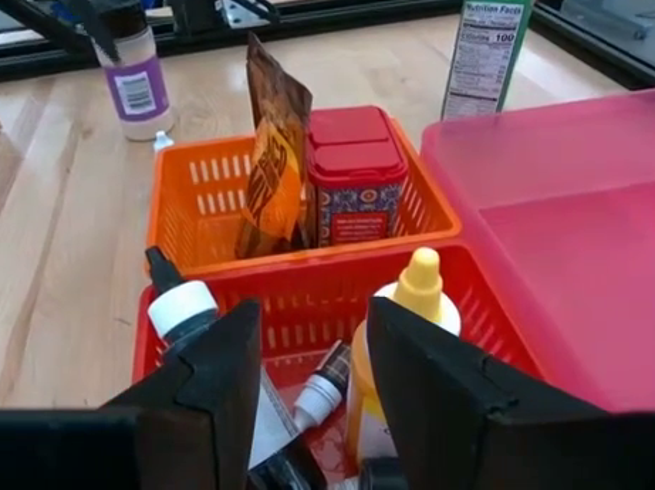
1. To get the tool pointing straight at the red tin @ (355, 171), which way do I go and by how much?
Right 2.9 cm and up 1.0 cm.
2. Which way is the yellow-capped bottle @ (421, 281) from the hand, and how far along each of the hand's axes?
Right 2.9 cm, up 0.3 cm and forward 1.3 cm.
3. How much more must the gripper move forward for its fingers to be level with the red tin @ (355, 171)?
11.5 cm.
